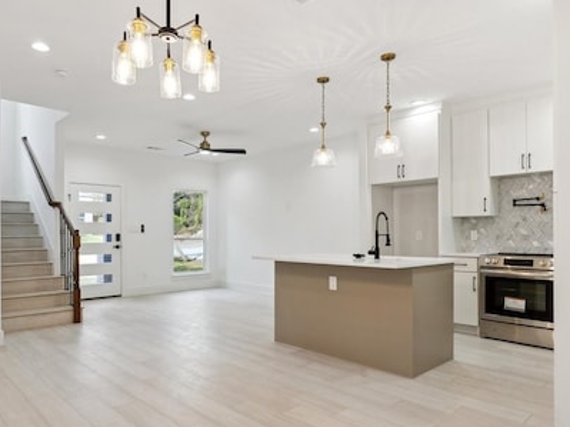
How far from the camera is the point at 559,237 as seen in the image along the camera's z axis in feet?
7.67

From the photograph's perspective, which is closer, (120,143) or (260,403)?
(260,403)

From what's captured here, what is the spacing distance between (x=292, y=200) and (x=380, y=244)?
2.35 m

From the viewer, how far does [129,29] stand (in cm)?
226

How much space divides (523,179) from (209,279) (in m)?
6.57

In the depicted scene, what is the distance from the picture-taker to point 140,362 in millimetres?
3875

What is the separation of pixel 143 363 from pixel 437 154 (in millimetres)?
4281

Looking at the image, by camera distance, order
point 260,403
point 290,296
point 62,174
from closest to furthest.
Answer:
point 260,403 → point 290,296 → point 62,174

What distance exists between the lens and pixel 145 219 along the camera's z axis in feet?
28.0

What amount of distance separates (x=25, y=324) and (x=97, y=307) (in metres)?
1.73

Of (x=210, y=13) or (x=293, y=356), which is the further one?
(x=293, y=356)

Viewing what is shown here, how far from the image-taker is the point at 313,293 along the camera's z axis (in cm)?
435

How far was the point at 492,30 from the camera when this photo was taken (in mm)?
3712

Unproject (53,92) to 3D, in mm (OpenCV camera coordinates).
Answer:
(-2710, -1402, 4944)

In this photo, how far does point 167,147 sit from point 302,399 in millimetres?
6309

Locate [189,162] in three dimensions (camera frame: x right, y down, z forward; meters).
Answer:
(-2.13, -1.10, 9.36)

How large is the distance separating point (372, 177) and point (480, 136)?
1.45 metres

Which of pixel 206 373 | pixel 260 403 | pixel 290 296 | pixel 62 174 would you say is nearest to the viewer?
pixel 260 403

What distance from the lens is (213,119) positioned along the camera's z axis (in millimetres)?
6318

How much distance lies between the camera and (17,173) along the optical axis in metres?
8.22

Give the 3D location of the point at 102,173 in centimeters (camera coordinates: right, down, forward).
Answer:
(-349, -74, 798)

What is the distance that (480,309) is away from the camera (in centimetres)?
505
